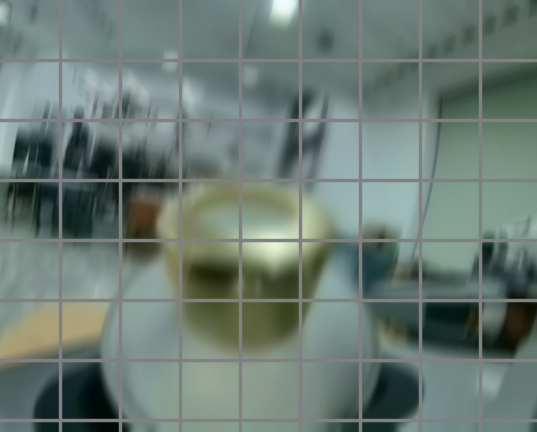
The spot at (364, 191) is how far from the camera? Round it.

2.6 m

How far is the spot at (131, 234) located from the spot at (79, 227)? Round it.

0.8 m

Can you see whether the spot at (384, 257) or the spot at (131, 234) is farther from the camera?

The spot at (131, 234)

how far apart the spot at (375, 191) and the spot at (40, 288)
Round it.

3.4 m

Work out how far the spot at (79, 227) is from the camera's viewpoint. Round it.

2.0 m

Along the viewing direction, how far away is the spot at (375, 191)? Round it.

2.4 m

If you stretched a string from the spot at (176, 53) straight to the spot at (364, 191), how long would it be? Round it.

2.9 m

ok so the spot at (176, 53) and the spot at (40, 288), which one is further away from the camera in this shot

The spot at (176, 53)

